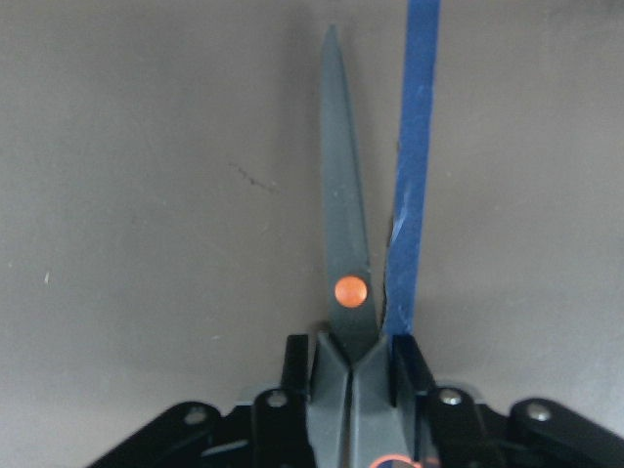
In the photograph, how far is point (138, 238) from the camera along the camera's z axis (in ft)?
0.506

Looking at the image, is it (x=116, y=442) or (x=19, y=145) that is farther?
(x=116, y=442)

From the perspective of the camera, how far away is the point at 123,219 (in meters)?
0.153

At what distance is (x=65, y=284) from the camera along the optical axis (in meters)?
0.157

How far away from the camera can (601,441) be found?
0.092 m

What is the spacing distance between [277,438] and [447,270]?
0.088m

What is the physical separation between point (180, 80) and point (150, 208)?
0.139ft

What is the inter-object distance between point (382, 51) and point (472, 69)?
2.9 cm

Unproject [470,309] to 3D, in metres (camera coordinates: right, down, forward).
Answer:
(0.055, 0.026, 0.159)

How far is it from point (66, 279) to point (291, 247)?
0.254 feet

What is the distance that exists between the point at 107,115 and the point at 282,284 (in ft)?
0.258

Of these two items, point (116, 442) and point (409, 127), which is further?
point (116, 442)

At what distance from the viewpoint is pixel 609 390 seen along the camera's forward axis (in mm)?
165

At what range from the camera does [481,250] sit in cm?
15.5

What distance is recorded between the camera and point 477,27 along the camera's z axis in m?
0.141

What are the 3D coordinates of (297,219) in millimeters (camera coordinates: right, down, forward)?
(-5, -5, 153)

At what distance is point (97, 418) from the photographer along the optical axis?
0.547 ft

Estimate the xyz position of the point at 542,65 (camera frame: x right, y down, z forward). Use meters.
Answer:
(0.073, -0.053, 0.143)

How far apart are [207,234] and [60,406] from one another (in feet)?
0.277

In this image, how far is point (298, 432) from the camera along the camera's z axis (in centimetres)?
9.3
